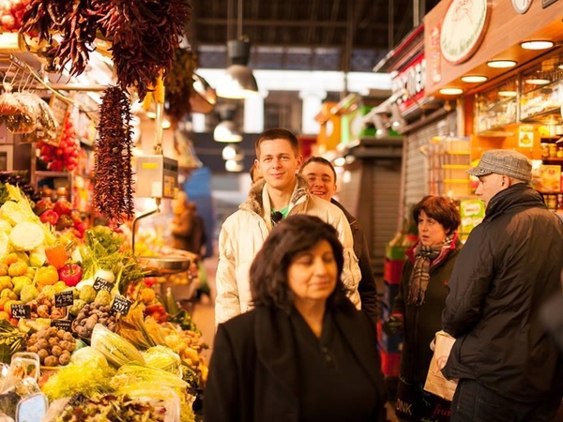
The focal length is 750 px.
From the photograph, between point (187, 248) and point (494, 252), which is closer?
point (494, 252)

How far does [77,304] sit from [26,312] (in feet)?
0.92

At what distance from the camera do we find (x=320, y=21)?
68.4 feet

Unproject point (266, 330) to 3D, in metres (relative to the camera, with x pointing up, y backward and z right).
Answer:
(-0.37, -2.31, -0.04)

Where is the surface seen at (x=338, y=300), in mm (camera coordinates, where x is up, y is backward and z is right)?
(-295, -2470, 187)

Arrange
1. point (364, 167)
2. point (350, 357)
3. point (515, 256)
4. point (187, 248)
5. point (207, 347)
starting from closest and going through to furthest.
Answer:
point (350, 357)
point (515, 256)
point (207, 347)
point (364, 167)
point (187, 248)

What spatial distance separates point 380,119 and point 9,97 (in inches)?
247

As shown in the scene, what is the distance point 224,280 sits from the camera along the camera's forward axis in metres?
3.47

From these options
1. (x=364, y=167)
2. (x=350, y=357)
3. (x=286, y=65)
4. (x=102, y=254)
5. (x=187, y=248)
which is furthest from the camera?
(x=286, y=65)

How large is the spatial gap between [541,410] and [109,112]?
9.80 ft

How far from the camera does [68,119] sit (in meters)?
6.65

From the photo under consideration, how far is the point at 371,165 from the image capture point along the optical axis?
432 inches

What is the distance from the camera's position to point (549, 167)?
5.84m

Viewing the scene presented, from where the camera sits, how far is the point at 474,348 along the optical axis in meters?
3.85

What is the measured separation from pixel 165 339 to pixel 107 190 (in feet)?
3.59

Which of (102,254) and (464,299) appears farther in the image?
(102,254)

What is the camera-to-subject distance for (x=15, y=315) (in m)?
4.23

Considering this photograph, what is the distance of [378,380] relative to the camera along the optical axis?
2412 millimetres

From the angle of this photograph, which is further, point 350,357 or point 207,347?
point 207,347

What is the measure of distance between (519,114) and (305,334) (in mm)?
3917

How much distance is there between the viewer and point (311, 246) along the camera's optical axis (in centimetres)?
236

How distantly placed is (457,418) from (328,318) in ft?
6.21

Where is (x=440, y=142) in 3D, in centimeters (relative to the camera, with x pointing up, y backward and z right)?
(61, -659, 140)
